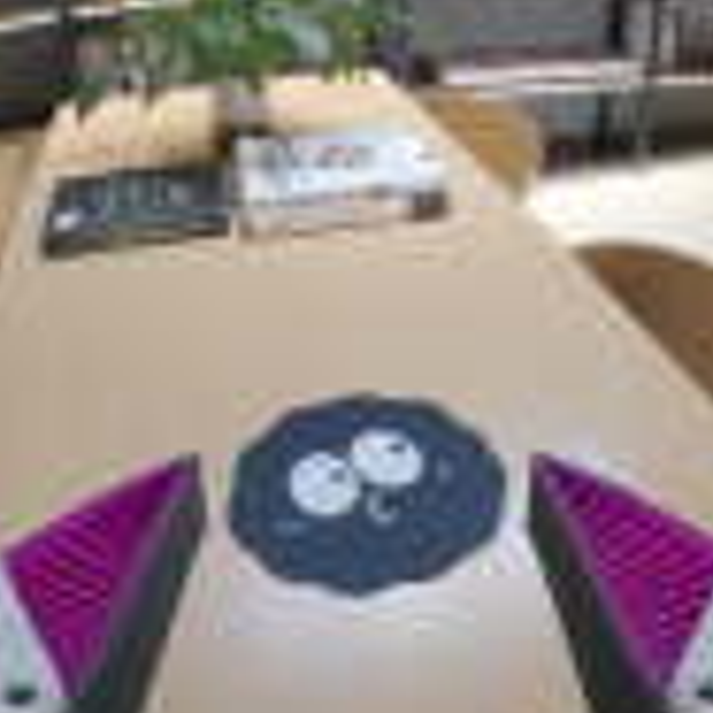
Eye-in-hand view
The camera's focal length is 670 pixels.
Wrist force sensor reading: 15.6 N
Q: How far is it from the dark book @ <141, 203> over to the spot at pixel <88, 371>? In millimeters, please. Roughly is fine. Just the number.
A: 306
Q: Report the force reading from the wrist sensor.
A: 15.6 N
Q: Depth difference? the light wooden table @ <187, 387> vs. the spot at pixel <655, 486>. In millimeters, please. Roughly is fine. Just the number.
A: 105
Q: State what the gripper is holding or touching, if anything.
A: The gripper is open and does not appear to be holding anything.
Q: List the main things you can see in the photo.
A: Table, books, plant, chairs, shelves, round mat with a cartoon face, gripper fingers
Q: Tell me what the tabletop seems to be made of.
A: The tabletop seems to be made of light-coloured wood.
